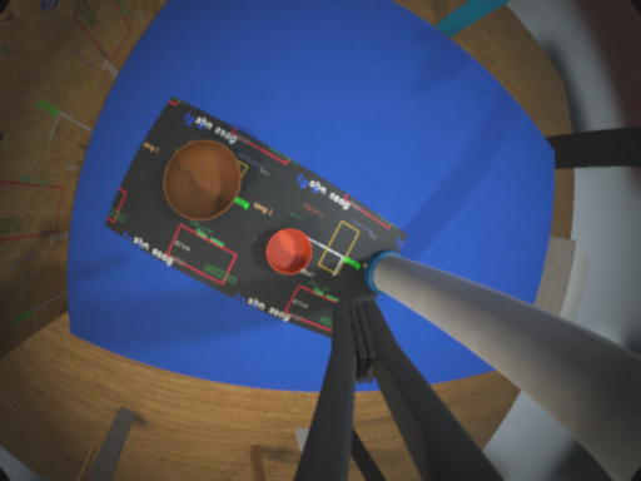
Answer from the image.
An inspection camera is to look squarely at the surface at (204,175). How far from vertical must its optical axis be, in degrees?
About 0 deg.
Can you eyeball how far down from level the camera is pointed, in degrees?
About 72 deg.
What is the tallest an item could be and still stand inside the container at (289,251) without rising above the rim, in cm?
About 3.0cm.
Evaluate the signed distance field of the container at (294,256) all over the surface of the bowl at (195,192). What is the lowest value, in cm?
About 8.0cm.
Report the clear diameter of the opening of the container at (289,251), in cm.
About 7.0cm.
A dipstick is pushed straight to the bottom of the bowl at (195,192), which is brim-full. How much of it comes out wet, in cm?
About 4.4cm.
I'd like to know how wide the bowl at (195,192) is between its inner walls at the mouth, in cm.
About 11.6cm.
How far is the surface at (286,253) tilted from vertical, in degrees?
About 90 deg.
